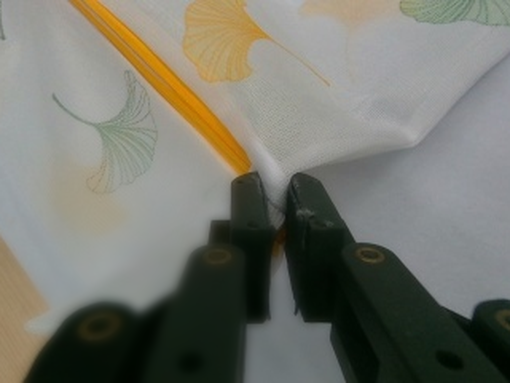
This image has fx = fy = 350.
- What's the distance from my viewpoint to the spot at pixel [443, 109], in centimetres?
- I'd estimate 13.5 centimetres.
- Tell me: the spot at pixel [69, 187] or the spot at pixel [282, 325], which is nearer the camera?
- The spot at pixel [282, 325], by the look of it.
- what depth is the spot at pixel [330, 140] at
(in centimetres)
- About 12.5 centimetres from the camera.
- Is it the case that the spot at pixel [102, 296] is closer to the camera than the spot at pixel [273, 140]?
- Nope.
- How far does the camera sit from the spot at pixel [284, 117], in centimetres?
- Around 13.2 centimetres.
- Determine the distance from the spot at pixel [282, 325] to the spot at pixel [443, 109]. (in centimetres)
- The distance is about 10.5 centimetres.
